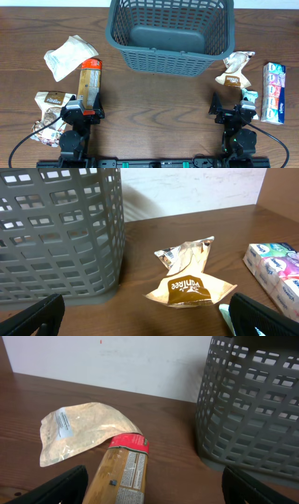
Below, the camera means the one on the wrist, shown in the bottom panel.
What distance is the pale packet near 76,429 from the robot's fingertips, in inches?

10.7

